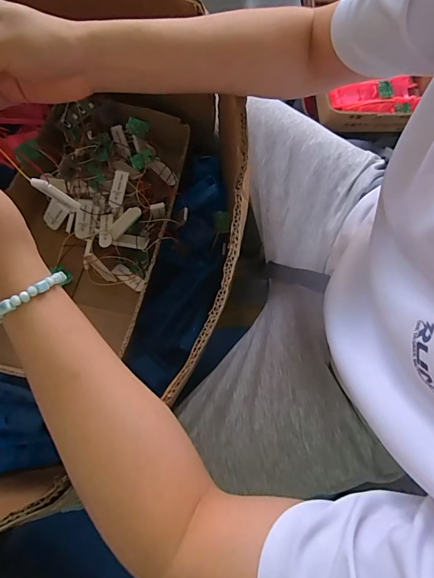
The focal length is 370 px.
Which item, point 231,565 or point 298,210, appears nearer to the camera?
point 231,565

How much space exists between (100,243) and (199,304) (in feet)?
0.575

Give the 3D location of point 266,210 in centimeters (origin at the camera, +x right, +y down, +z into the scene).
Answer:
(7.4, -12.1, 54.7)

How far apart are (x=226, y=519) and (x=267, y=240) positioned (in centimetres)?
36.5

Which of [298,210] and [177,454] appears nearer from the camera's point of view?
[177,454]

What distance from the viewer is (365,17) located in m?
0.271

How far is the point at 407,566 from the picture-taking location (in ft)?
0.540

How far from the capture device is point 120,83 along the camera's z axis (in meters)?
0.302

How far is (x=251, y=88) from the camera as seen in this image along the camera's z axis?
34.2 cm

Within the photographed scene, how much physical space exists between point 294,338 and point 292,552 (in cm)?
29.7

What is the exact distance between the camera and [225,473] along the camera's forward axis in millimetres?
469

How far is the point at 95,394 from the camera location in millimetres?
282

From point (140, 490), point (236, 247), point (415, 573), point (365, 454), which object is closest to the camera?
point (415, 573)

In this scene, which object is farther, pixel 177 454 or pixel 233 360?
pixel 233 360

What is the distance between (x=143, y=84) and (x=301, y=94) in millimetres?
173

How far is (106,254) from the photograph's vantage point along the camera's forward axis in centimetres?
53.6

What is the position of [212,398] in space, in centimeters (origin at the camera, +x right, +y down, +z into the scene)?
(-0.6, 14.2, 51.5)

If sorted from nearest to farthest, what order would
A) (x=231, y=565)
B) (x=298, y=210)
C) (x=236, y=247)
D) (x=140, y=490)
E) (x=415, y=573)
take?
1. (x=415, y=573)
2. (x=231, y=565)
3. (x=140, y=490)
4. (x=236, y=247)
5. (x=298, y=210)

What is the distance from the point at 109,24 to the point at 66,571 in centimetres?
107.6

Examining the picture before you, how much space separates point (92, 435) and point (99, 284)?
30.4 cm

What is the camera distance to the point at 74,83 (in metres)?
0.288

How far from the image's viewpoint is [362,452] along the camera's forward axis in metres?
0.442

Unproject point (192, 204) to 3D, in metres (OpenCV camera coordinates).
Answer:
(-0.040, -0.140, 0.585)
